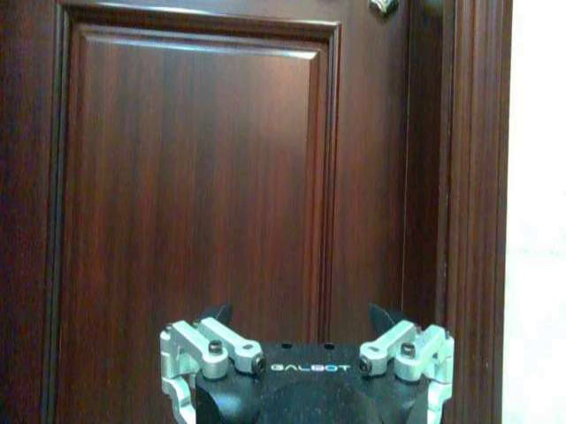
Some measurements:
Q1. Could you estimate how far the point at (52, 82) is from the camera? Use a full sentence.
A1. The image puts the point at (52, 82) at a depth of 43.6 cm.

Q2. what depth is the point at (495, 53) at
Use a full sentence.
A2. Along the camera's viewing axis, the point at (495, 53) is 35.9 cm out.

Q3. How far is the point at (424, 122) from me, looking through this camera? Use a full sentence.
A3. The z-distance from the camera to the point at (424, 122) is 41.2 cm.

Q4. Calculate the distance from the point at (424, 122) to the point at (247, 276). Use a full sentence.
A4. The point at (424, 122) and the point at (247, 276) sit about 31.4 cm from each other.

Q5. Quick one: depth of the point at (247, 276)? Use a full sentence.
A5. The distance between the lens and the point at (247, 276) is 45.1 cm.

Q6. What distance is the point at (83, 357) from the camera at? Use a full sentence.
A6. From the viewpoint of this photo, the point at (83, 357) is 43.3 cm away.

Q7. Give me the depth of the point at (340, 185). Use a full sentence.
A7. The point at (340, 185) is at a depth of 46.0 cm.

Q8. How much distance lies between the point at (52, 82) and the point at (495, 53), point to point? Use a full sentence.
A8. Measured point to point, the point at (52, 82) and the point at (495, 53) are 62.3 cm apart.

